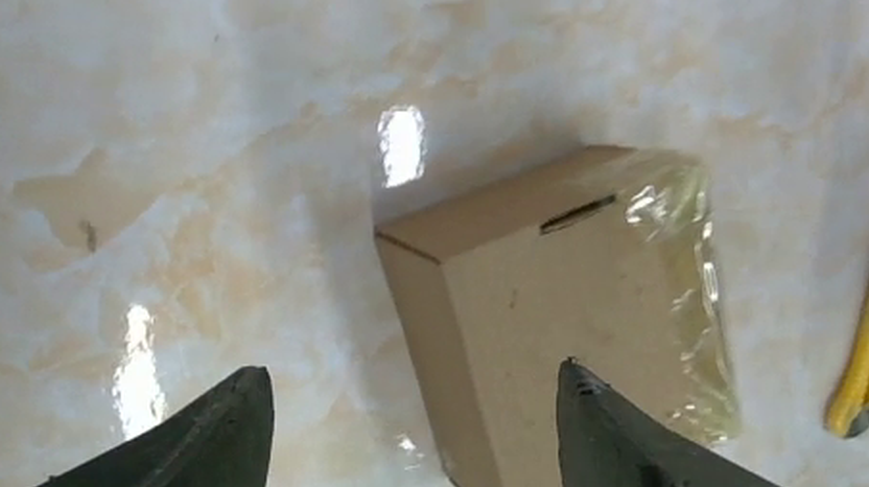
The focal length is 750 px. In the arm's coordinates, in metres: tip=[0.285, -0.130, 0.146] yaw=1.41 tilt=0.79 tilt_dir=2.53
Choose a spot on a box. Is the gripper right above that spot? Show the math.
Box: at (578, 257)
Spot straight below the gripper: (266, 283)
Offset right in the picture ≈ 0.088 m
Offset up in the picture ≈ 0.011 m
Picture right, in the arm's axes = (cos(yaw), sin(yaw)) = (cos(1.41), sin(1.41)) = (0.160, 0.987)
Picture up, in the arm's axes = (-sin(yaw), cos(yaw)) = (-0.987, 0.160)
Move = offset right * picture right + offset up * picture up = 0.088 * (0.160, 0.987) + 0.011 * (-0.987, 0.160) = (0.003, 0.089) m
Target = tip + move = (0.285, -0.130) + (0.003, 0.089) = (0.288, -0.041) m
Distance to move = sqrt(0.003^2 + 0.089^2) = 0.089 m
Lined up (within 0.02 m)? 0.089 >= 0.02, so no
